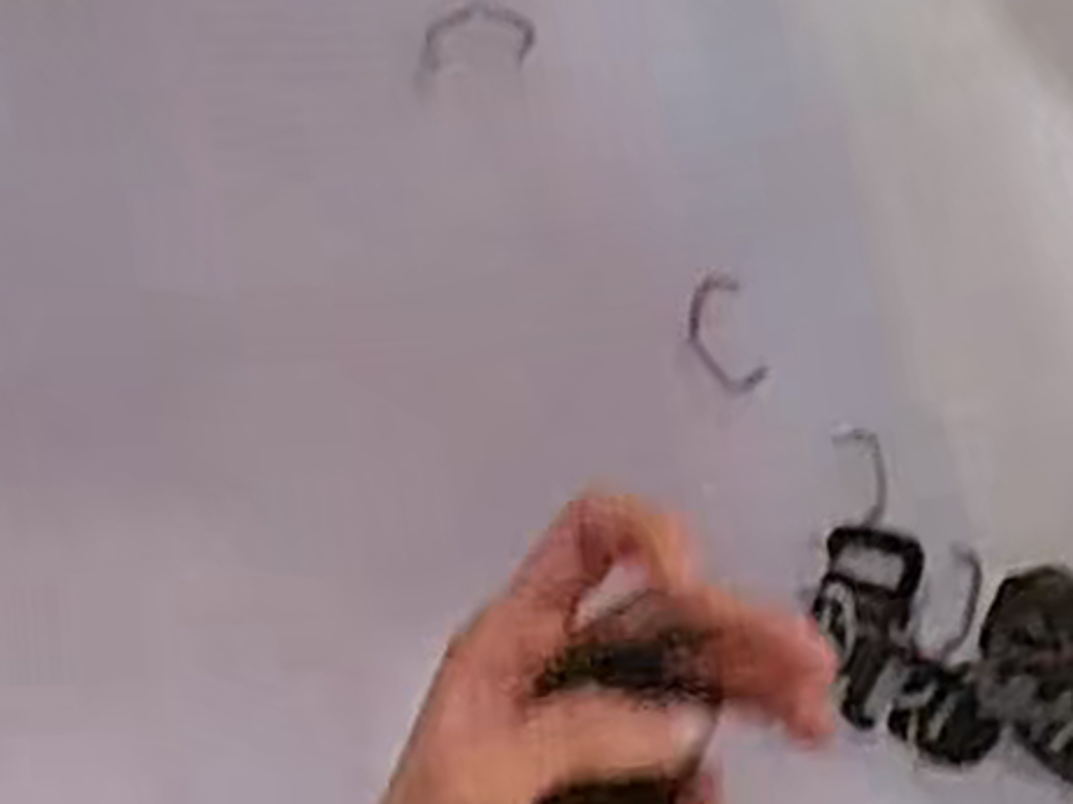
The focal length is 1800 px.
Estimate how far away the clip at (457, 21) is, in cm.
49.7
